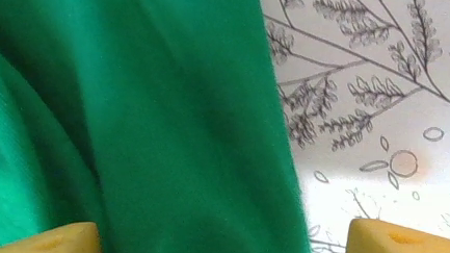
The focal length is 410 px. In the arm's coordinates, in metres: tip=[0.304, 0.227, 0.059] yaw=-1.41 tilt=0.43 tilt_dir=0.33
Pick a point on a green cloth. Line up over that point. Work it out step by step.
Green cloth: pixel (140, 54)
Spot straight below the gripper: (228, 212)
Offset right in the image ≈ -0.024 m
Offset up in the image ≈ 0.043 m
Image right, in the arm's axes = (cos(yaw), sin(yaw)) = (cos(-1.41), sin(-1.41)) = (0.160, -0.987)
Image up, in the arm's axes = (-sin(yaw), cos(yaw)) = (0.987, 0.160)
Move = offset right * image right + offset up * image up = -0.024 * (0.160, -0.987) + 0.043 * (0.987, 0.160) = (0.039, 0.031) m
New position = tip + move = (0.304, 0.227) + (0.039, 0.031) = (0.343, 0.258) m
Distance to move = sqrt(0.039^2 + 0.031^2) = 0.050 m
Lined up already (within 0.02 m)? 0.050 >= 0.02, so no
